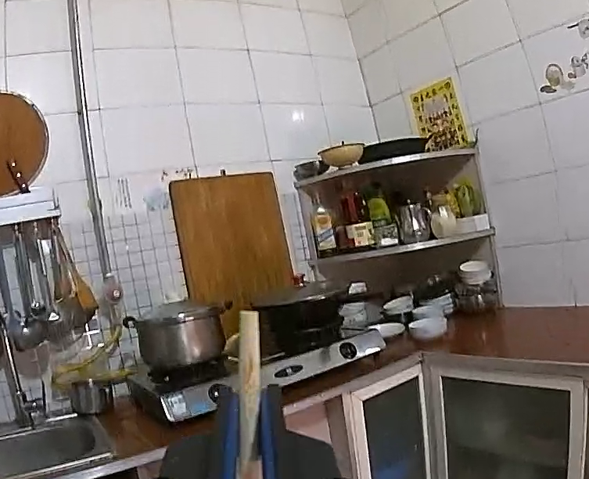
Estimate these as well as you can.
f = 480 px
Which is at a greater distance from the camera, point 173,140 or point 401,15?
Point 401,15
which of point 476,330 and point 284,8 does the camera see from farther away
Point 284,8
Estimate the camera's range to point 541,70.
Approximately 5.0 feet
